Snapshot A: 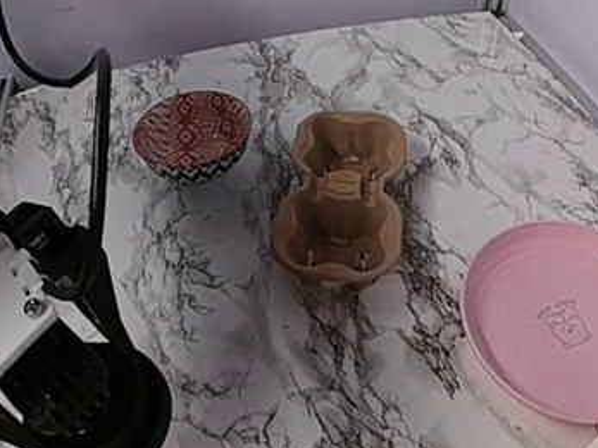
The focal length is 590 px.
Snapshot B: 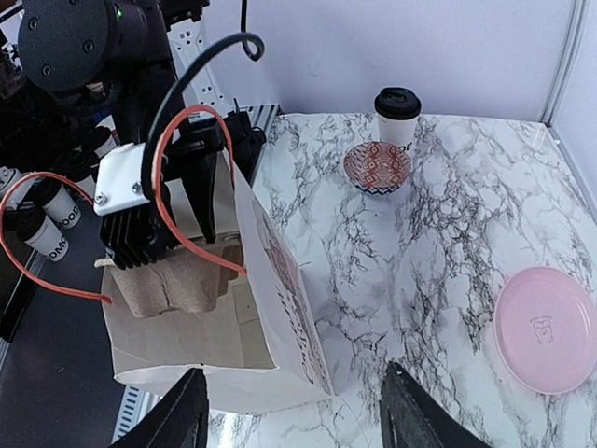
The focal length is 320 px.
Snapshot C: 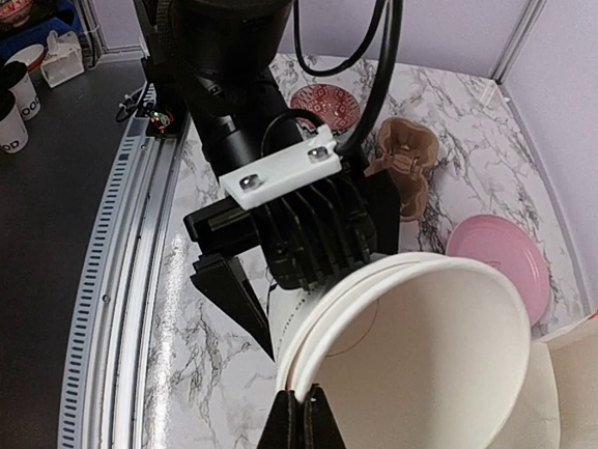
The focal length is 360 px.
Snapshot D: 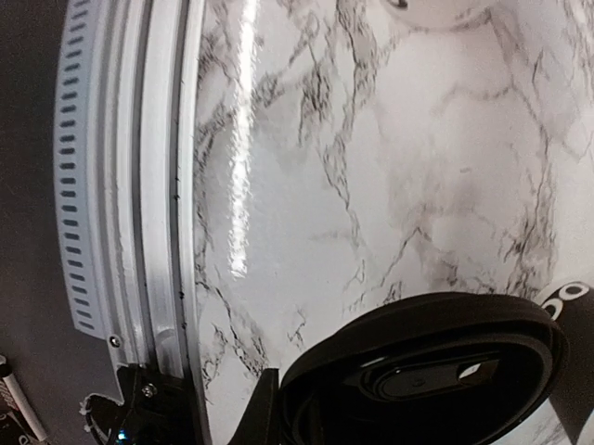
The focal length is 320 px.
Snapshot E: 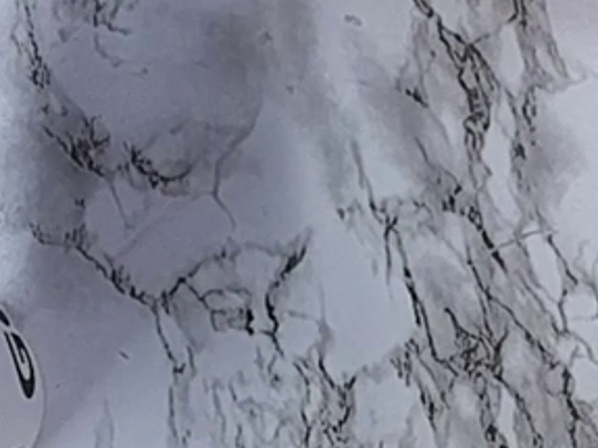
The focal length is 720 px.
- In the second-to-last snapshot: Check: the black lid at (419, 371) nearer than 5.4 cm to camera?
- No.
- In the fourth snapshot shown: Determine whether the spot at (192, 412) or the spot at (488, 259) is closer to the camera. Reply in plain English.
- Going with the spot at (488, 259).
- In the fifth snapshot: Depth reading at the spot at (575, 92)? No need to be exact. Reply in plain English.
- Roughly 22 cm.
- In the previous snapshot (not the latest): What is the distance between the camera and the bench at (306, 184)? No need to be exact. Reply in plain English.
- Somewhere near 17 cm.
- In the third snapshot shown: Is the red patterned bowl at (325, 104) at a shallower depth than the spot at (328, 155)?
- No.
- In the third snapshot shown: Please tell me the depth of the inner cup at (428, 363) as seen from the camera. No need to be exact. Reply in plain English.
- 15 cm from the camera.
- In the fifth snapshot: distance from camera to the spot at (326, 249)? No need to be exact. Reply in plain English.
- I'd estimate 21 cm.
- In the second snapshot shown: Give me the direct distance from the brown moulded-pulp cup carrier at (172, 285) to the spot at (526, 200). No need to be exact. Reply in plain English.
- Estimated: 61 cm.
